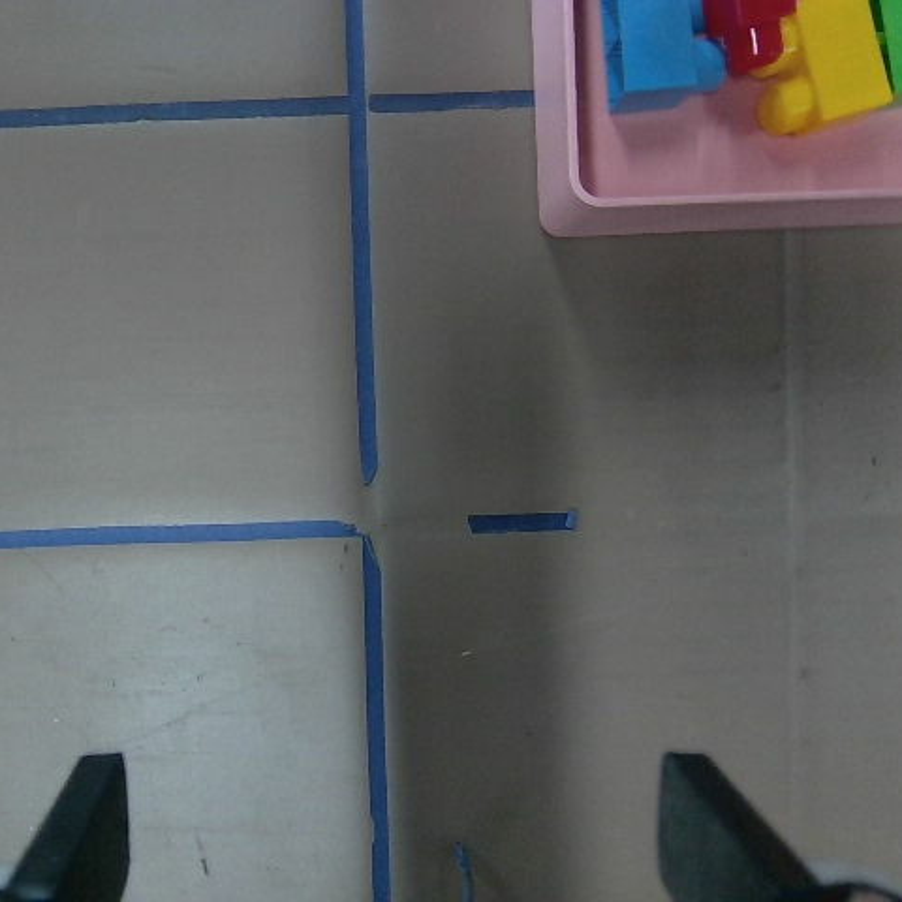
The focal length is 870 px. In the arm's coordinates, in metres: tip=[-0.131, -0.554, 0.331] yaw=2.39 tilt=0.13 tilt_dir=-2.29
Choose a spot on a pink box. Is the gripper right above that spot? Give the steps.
Pink box: at (692, 168)
Going straight down, the gripper lands at: (362, 565)
Error right in the picture ≈ 0.189 m
Error up in the picture ≈ 0.220 m
Picture right, in the arm's axes = (cos(yaw), sin(yaw)) = (cos(2.39), sin(2.39)) = (-0.731, 0.683)
Picture up, in the arm's axes = (-sin(yaw), cos(yaw)) = (-0.683, -0.731)
Move = error right × picture right + error up × picture up = 0.189 × (-0.731, 0.683) + 0.220 × (-0.683, -0.731) = (-0.288, -0.032) m
Target = tip + move = (-0.131, -0.554) + (-0.288, -0.032) = (-0.419, -0.586) m
Length of the move = √((-0.288)² + (-0.032)²) = 0.290 m
Lined up (within 0.02 m)? 0.290 ≥ 0.02, so no
